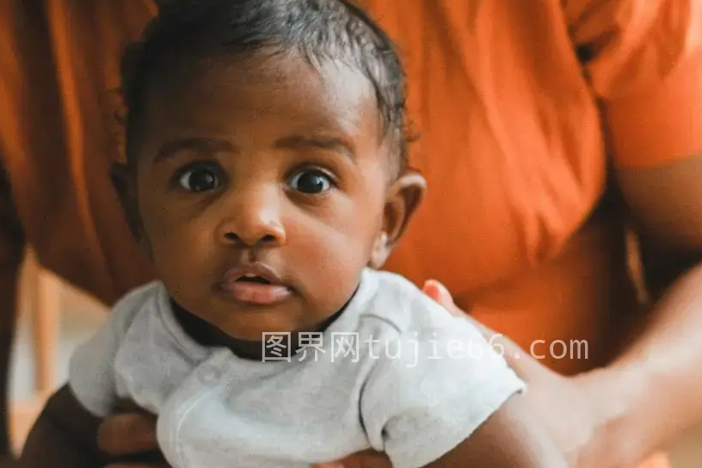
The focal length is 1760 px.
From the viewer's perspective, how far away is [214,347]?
100cm

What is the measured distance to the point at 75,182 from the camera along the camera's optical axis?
116 cm

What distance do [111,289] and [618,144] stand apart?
37cm

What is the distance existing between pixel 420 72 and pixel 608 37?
118 millimetres

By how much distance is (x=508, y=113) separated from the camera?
109cm

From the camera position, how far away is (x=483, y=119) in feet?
3.57

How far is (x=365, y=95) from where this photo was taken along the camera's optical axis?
3.10 feet

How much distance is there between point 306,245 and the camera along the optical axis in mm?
913

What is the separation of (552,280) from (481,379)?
26 centimetres

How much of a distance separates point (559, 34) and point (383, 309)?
0.79ft

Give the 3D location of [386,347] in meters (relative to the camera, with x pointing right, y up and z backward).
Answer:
(0.02, -0.06, -0.93)

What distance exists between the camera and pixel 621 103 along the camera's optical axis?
110cm

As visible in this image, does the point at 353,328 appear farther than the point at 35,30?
No

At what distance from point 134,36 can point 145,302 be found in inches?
7.7

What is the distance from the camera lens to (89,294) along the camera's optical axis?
128 cm

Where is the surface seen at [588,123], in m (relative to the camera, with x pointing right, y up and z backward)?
(0.15, 0.07, -1.10)

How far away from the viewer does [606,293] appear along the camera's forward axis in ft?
3.92

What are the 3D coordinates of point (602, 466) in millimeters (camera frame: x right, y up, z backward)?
(148, -137, -1028)

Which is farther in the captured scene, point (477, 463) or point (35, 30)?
point (35, 30)

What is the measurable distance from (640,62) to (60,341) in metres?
2.45

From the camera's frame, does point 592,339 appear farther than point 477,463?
Yes
